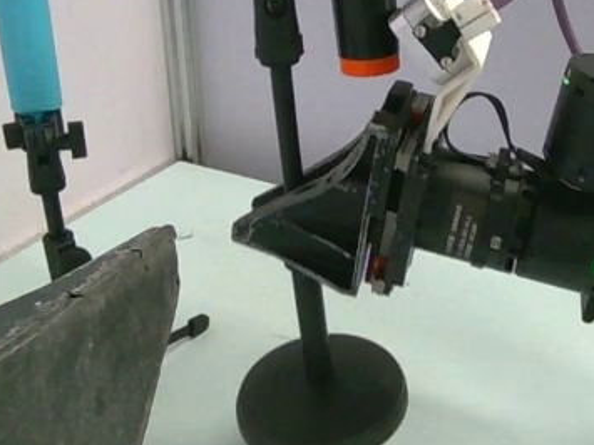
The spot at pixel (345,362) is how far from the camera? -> It's about 51.1 centimeters away.
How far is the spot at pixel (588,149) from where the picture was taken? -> Depth: 32.4 centimeters.
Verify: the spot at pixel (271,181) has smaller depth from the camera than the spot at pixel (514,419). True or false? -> False
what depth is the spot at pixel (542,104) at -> I'd estimate 74.0 centimeters.
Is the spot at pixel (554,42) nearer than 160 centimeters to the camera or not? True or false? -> True
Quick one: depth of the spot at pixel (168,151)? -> That's 100.4 centimeters.
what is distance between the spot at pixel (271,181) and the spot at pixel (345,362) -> The distance is about 50.5 centimeters.
